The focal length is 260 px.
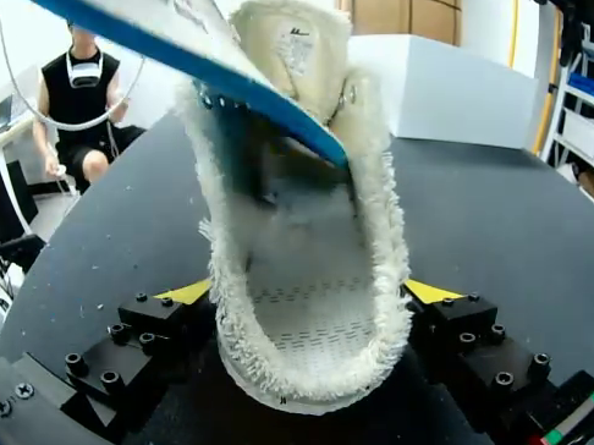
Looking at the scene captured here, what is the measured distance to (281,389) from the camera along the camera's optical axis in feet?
0.236

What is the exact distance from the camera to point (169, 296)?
8.7 centimetres

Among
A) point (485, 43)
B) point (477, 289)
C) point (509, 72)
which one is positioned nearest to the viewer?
point (477, 289)

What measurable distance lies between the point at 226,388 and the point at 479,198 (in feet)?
0.819

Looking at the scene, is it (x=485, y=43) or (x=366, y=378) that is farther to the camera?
(x=485, y=43)

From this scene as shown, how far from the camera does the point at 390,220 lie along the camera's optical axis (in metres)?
0.094

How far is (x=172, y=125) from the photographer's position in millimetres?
357

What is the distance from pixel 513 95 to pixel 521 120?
5.6cm

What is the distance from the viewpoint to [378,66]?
1.107 ft

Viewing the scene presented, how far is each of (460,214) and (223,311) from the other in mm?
192

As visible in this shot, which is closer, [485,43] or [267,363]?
[267,363]

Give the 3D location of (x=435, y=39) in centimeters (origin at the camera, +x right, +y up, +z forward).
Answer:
(81.4, 105.3, 107.7)

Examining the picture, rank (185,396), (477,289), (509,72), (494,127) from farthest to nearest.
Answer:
(494,127) → (509,72) → (477,289) → (185,396)

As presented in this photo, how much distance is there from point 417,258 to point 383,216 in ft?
0.244

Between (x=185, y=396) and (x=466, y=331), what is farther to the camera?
(x=185, y=396)

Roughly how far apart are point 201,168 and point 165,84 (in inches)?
63.52

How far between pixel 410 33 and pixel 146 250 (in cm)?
157.4

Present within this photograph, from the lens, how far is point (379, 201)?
0.096 m

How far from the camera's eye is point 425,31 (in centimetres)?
104.8

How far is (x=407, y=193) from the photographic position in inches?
8.25

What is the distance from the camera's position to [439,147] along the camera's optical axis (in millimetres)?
301

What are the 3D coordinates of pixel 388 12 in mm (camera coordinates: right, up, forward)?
(483, 1115, 990)

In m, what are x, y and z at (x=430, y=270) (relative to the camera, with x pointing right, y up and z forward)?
(0.080, -0.031, 0.141)
